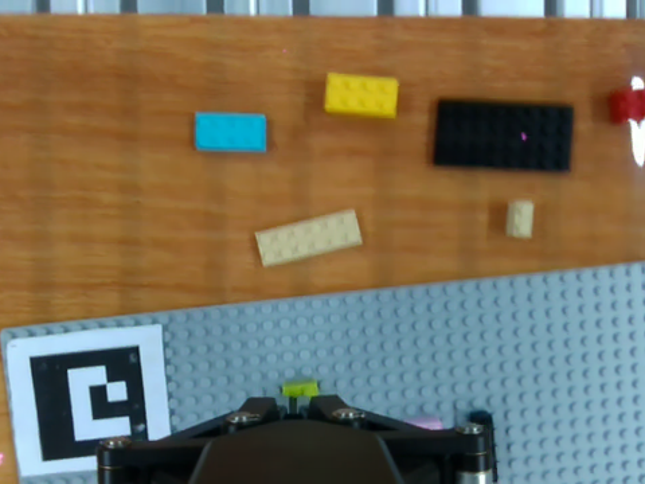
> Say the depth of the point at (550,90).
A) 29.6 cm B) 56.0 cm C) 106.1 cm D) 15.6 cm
A) 29.6 cm
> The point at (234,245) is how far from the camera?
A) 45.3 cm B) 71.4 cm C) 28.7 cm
C) 28.7 cm
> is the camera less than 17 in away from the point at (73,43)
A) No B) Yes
B) Yes
